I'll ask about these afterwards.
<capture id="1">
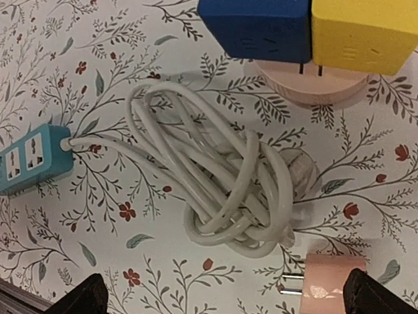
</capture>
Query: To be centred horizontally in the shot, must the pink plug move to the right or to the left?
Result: left
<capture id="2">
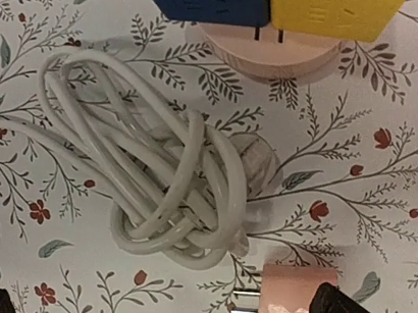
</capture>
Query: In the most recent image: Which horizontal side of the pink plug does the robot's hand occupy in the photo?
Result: left
